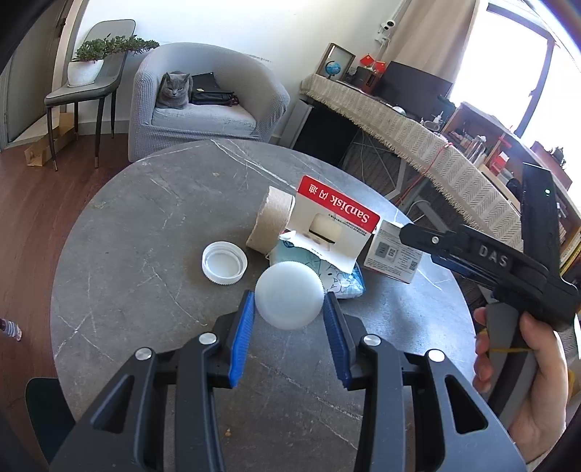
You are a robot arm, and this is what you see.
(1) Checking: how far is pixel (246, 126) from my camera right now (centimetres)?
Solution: 90.6cm
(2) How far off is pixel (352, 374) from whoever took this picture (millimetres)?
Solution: 62mm
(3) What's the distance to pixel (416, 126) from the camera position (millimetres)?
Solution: 754mm
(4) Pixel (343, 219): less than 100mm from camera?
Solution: No
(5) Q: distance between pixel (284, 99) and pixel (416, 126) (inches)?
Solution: 23.4in
